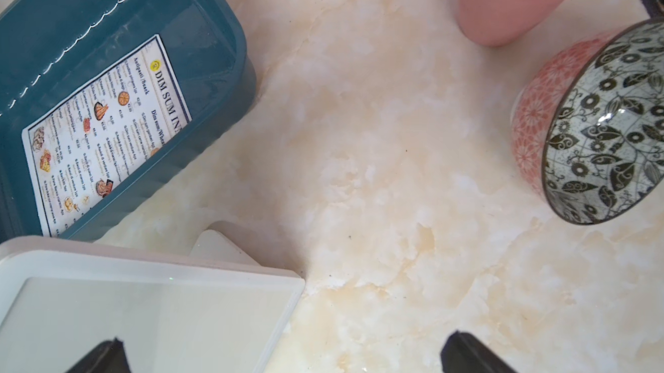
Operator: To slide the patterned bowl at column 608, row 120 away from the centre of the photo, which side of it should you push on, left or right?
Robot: Left.
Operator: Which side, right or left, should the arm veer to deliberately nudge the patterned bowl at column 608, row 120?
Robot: Right.
